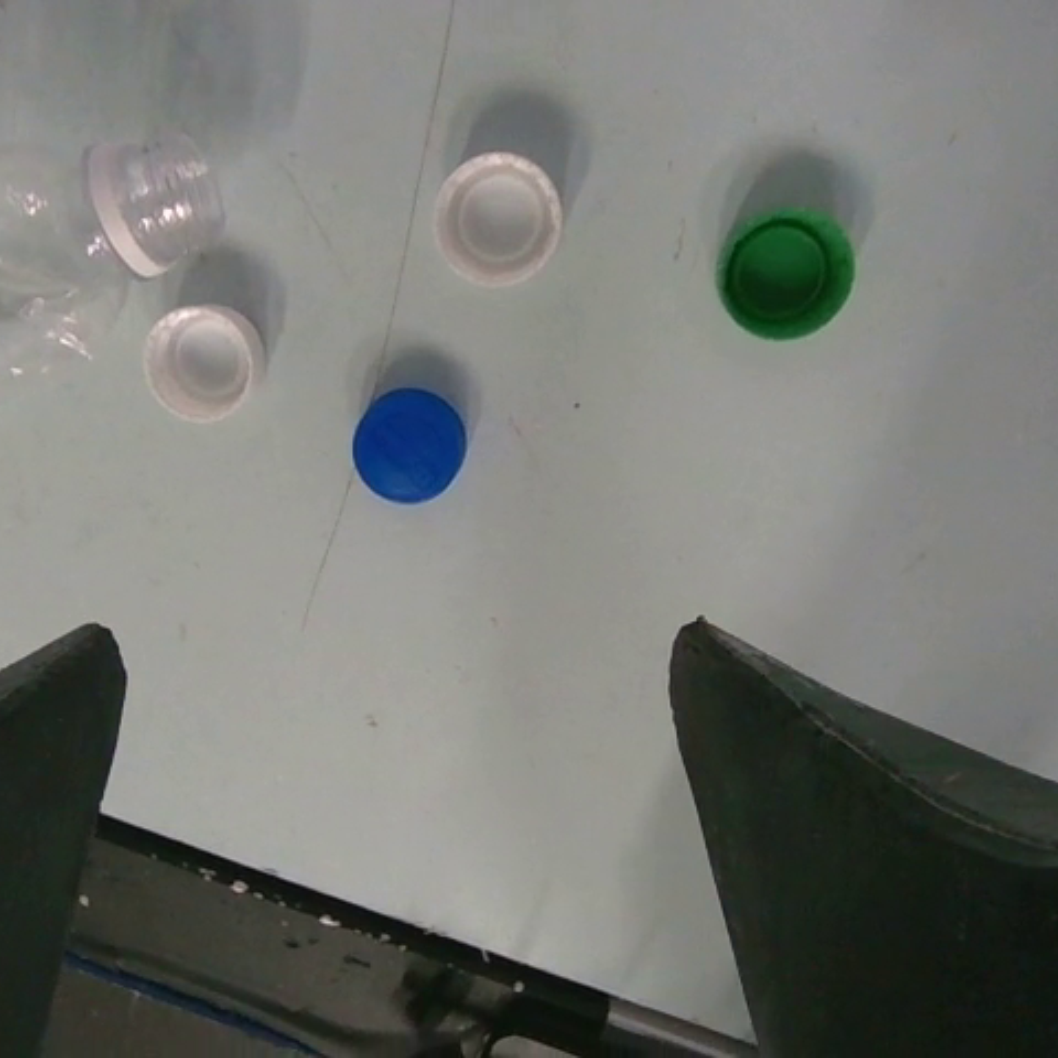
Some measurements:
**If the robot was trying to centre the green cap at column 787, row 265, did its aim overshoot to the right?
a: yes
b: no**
b

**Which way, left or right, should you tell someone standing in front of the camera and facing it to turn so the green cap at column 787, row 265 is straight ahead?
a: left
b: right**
a

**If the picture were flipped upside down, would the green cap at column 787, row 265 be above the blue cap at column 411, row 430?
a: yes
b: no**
b

